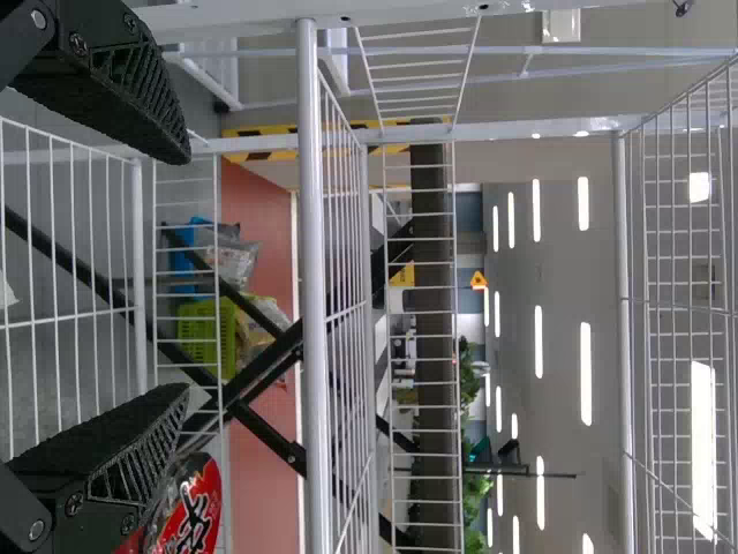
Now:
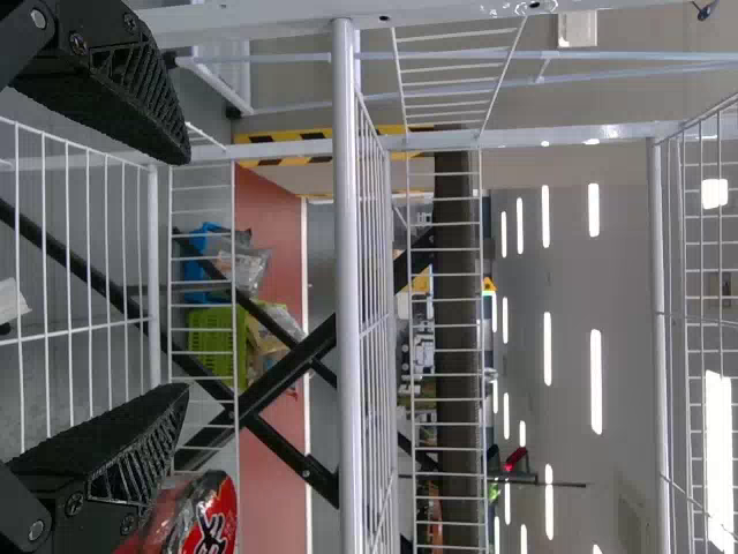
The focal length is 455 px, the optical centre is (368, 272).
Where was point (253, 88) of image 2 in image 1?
[241, 83]
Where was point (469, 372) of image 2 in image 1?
[444, 356]
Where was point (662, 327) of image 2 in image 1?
[626, 312]
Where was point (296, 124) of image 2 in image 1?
[286, 119]
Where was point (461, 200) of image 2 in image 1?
[437, 191]
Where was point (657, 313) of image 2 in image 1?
[622, 299]
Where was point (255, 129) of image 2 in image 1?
[244, 124]
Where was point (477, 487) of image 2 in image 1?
[453, 467]
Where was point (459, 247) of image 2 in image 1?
[433, 237]
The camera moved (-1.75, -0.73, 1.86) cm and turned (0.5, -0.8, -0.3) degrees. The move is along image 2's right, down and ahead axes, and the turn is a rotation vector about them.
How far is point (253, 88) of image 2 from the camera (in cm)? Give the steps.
Same point in image 1: (241, 83)
Lens distortion: small
With the camera's turn undone = (241, 83) rotated by (-0.5, 0.8, 0.3) degrees = (249, 88)
Disparity in x = 249 − 253 = -4 px, too small to triangulate
Estimated depth ≈ 160.0 cm
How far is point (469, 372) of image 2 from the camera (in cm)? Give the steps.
Same point in image 1: (444, 356)
Lens distortion: small
With the camera's turn undone = (444, 356) rotated by (-0.5, 0.8, 0.3) degrees = (450, 361)
Disparity in x = 450 − 469 = -19 px
Pixels from centre = 450 − 368 = 82 px
Depth = (focal length × move right − pixels from centre × move ahead) ÷ disparity = (455 × (-1.75) − 82 × 1.86) ÷ (-19) = (-796.25 − 152.52) ÷ (-19) = -948.77 ÷ (-19) = 49.9 cm
